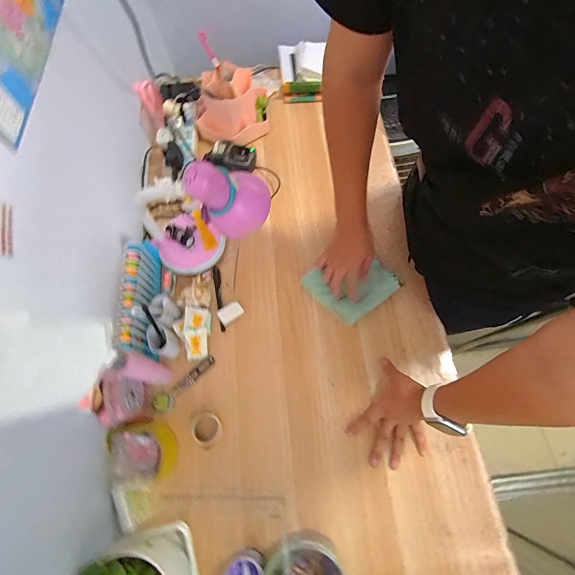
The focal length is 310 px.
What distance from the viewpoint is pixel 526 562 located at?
0.549m

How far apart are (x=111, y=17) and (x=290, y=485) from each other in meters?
0.982

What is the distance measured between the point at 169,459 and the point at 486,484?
1.695ft

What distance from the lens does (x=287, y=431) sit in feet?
1.780

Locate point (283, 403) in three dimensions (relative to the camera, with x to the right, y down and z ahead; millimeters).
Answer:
(-8, 208, 563)

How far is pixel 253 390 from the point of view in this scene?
0.574 meters

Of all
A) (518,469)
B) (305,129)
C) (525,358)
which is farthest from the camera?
(518,469)

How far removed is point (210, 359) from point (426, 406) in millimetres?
374

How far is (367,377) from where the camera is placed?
22.67 inches

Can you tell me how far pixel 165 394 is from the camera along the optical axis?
0.562 meters

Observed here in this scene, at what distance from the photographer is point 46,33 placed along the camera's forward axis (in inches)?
18.44

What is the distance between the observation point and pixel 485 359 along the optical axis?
1.193m

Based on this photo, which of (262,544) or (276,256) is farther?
(276,256)

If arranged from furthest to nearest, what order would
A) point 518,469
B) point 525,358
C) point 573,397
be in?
point 518,469
point 525,358
point 573,397

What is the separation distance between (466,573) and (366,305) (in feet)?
1.396

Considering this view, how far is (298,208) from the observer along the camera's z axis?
2.363ft

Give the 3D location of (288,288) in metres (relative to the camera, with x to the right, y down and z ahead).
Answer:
(0.002, 0.002, 0.645)

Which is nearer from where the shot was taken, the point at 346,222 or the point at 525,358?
the point at 525,358

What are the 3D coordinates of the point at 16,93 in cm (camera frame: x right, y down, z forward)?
(-34.1, -24.4, 39.7)

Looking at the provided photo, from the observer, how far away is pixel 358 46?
35.3cm

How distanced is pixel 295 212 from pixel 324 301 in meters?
0.232

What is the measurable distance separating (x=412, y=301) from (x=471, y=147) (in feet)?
1.370
